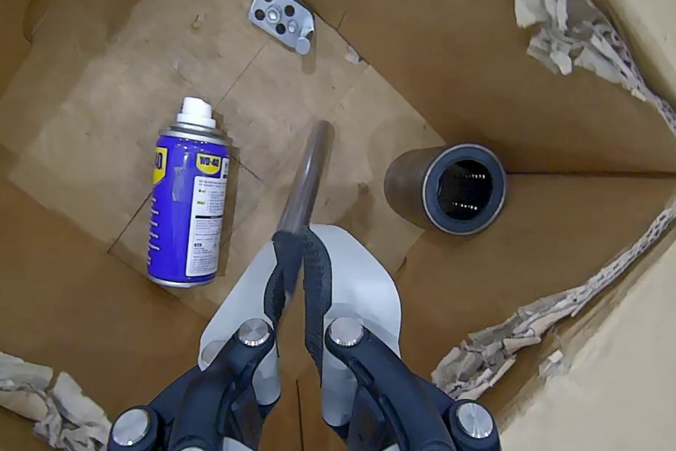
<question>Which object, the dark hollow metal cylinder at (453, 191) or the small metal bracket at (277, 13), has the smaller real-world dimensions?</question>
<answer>small metal bracket</answer>
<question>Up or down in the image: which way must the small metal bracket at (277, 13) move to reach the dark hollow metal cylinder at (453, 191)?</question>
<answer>down</answer>
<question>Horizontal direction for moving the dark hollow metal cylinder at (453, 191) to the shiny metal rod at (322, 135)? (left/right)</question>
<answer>left</answer>
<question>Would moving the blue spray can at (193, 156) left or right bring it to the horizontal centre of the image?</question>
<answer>right</answer>
